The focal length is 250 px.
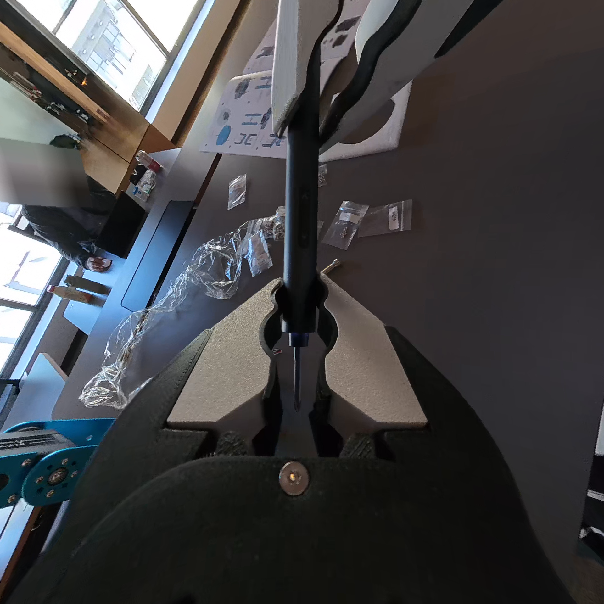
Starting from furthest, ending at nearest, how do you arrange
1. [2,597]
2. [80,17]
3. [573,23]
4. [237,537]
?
[80,17] > [2,597] > [573,23] > [237,537]

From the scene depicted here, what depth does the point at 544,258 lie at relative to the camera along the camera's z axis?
0.727 ft

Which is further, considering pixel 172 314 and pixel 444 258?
pixel 172 314

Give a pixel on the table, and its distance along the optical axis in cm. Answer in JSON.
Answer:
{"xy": [490, 261], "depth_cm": 24.0}

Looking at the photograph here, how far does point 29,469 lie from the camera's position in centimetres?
12.2

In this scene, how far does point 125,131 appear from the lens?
7.896 feet

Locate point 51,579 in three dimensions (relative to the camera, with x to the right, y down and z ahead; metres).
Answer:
(-0.041, 0.046, 0.042)

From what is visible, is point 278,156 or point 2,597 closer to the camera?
point 278,156

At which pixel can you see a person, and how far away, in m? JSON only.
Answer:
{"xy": [65, 222], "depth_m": 1.605}

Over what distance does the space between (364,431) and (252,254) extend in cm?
34.7

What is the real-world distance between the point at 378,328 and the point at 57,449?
0.579 ft

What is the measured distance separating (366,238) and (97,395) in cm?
47.1

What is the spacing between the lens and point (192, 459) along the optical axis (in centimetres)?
5.7

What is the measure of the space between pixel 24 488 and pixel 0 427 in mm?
2622

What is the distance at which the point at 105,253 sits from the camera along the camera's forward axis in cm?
160.8

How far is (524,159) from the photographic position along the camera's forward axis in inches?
9.95

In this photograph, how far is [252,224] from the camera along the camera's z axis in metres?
0.412

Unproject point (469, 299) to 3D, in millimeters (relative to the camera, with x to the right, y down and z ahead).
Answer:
(158, -2, 239)

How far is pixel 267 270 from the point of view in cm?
36.8
